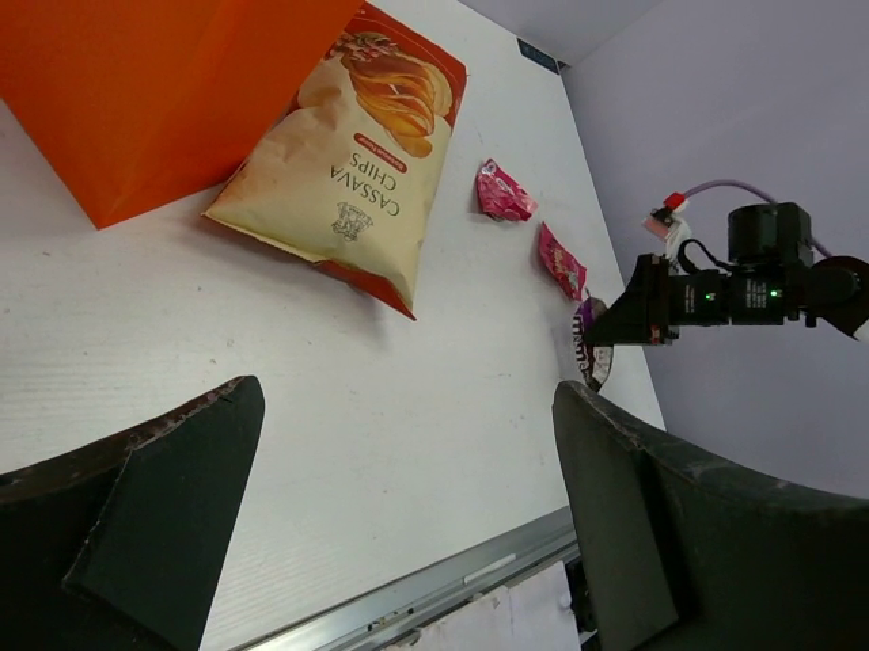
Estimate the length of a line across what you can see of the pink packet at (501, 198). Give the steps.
Real size ≈ 8.2 cm
Edge pixels: (477, 175), (525, 220)
Size in pixels = √((525 - 477)² + (220 - 175)²) = 66 px
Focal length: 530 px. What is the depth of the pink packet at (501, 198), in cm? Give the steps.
Distance = focal length × real size / size in pixels = 530 × 8.2 / 66 = 65.8 cm
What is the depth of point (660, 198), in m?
0.854
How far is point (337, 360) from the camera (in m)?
0.452
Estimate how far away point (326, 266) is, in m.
0.445
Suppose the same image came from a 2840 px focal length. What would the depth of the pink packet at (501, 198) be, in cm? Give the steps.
Distance = focal length × real size / size in pixels = 2840 × 8.2 / 66 = 352.8 cm
